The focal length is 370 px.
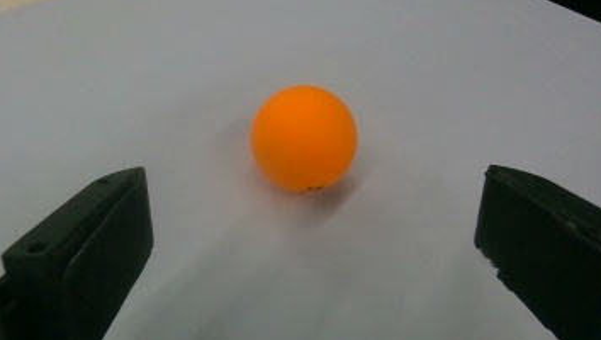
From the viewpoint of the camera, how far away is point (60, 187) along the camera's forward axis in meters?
0.136

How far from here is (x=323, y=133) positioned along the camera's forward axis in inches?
4.95

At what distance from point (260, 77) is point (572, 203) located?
151 millimetres

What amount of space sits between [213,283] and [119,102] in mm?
97

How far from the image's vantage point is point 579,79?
0.231 metres

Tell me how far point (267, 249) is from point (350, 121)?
0.055m

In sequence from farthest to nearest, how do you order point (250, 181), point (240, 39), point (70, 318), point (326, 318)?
point (240, 39) → point (250, 181) → point (326, 318) → point (70, 318)

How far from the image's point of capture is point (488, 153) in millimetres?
181

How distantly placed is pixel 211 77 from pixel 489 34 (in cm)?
18.7

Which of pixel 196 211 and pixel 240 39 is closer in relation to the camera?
pixel 196 211

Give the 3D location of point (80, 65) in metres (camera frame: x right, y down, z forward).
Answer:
(-0.110, -0.052, 0.175)

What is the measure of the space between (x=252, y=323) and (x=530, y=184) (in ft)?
0.290

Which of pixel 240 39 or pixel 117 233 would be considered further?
pixel 240 39

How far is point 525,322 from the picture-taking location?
0.134m

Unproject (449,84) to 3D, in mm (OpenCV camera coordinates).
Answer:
(83, -48, 210)

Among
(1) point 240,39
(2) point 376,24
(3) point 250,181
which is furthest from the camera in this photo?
(2) point 376,24

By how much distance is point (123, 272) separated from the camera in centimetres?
7.5

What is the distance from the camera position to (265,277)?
0.128 meters

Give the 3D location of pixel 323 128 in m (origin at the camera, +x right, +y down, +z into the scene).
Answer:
(0.008, -0.014, 0.126)

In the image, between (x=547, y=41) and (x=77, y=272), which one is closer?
(x=77, y=272)

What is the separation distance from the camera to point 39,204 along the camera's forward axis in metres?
0.130

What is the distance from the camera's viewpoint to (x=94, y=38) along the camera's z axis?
0.619ft

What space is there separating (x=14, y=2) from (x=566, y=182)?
328 mm
